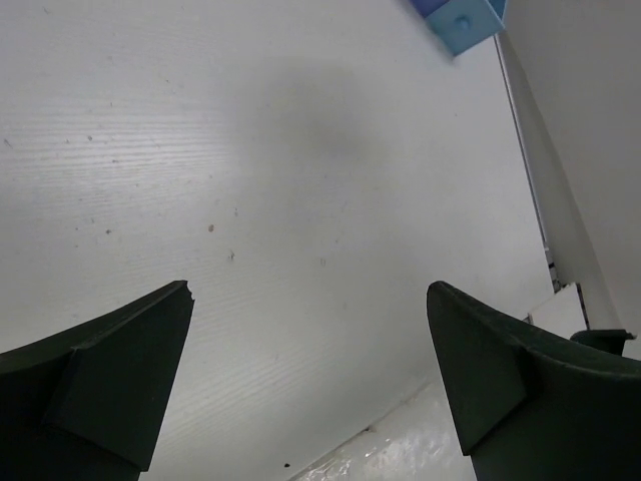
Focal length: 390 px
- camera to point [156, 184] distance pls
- 10.9 inches.
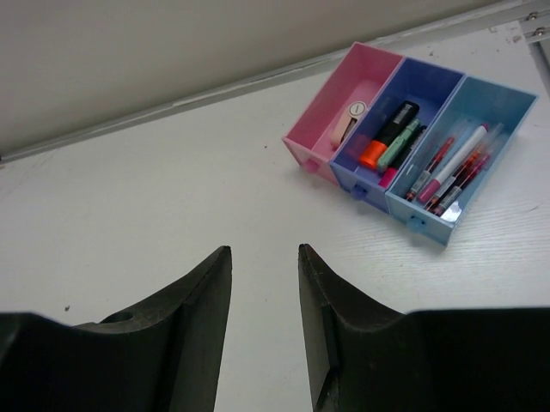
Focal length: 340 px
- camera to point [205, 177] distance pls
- 21.5 inches.
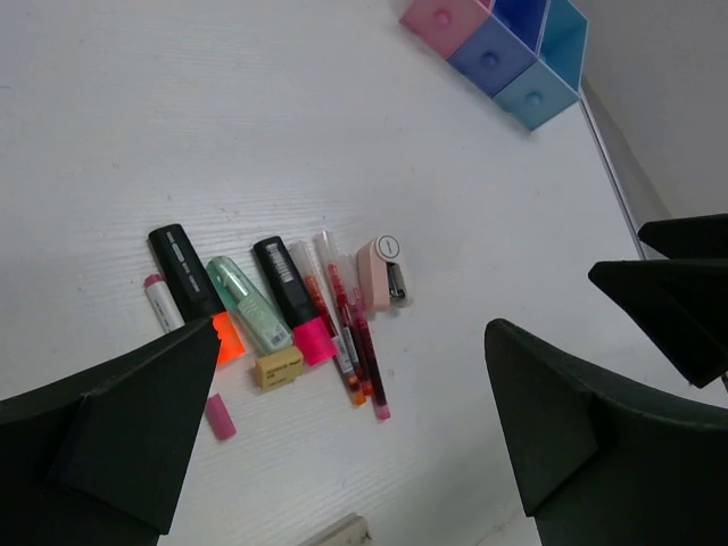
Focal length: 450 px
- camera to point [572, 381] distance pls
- 3.5 inches.
